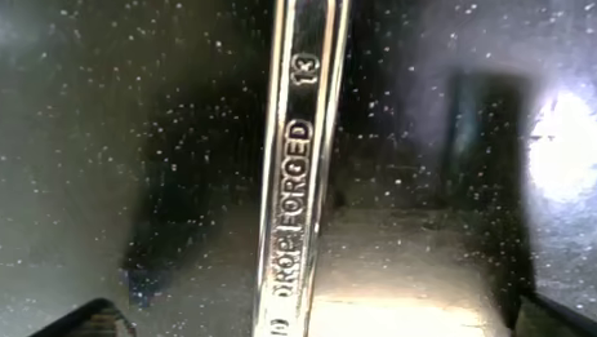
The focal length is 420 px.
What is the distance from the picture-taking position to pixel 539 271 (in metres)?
0.09

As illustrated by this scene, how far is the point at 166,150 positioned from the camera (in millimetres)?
86

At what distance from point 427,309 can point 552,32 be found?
6.4 cm

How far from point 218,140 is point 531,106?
60 millimetres

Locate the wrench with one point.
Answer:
[295,181]

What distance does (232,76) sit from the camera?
78 millimetres

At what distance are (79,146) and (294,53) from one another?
5.0cm

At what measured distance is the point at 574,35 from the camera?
7.1 cm

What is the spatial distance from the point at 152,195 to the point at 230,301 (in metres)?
0.03

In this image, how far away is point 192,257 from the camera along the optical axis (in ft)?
0.32

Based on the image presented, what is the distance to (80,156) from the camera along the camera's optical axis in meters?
0.09

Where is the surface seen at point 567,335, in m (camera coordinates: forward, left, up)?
(0.080, -0.053, -0.032)

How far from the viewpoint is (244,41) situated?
75 mm

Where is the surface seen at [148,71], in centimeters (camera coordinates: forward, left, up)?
(7.9, 2.8, 1.8)

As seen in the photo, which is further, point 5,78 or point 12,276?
point 12,276

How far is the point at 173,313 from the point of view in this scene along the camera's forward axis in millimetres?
104

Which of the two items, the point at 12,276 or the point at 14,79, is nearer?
the point at 14,79
